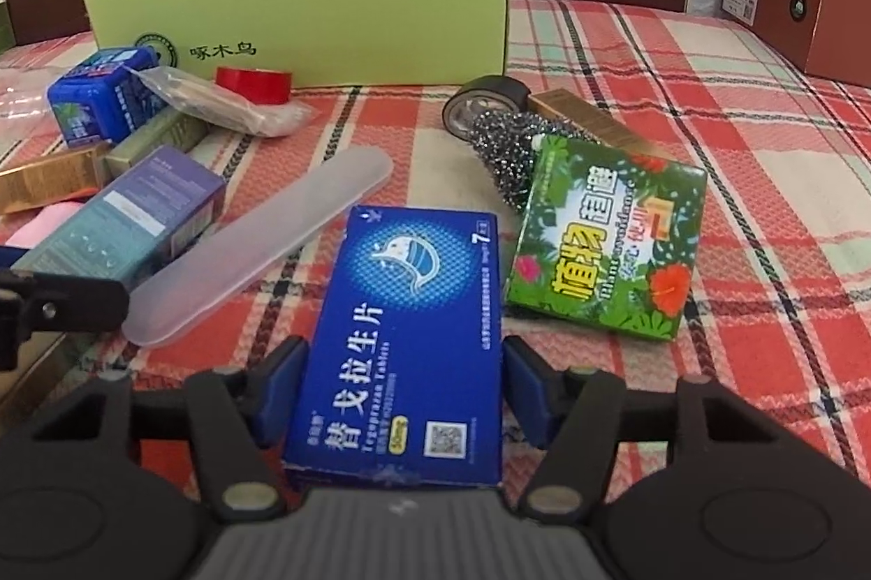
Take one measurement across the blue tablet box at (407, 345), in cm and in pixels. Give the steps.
Physical span: about 4.8 cm
Endpoints: (311, 345), (499, 345)
Span in pixels = 499 - 311 = 188 px
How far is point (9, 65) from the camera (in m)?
0.471
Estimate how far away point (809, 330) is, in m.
0.155
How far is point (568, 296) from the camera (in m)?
0.161
